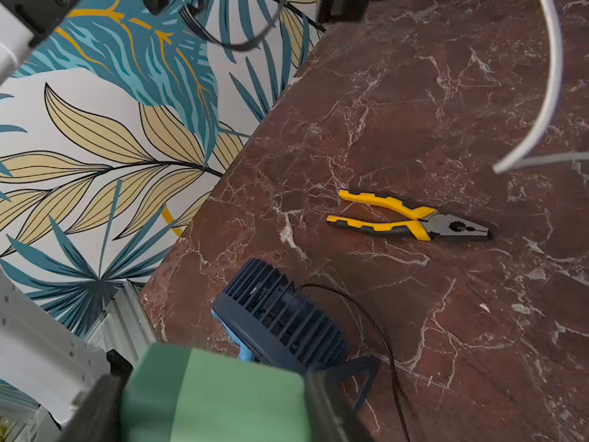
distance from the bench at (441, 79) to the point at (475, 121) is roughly 8.8 cm
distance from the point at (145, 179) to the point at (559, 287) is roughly 60.0 cm
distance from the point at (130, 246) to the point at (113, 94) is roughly 28.2 cm
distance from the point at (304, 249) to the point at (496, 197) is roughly 22.2 cm
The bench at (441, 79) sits 54.4 cm from the camera.
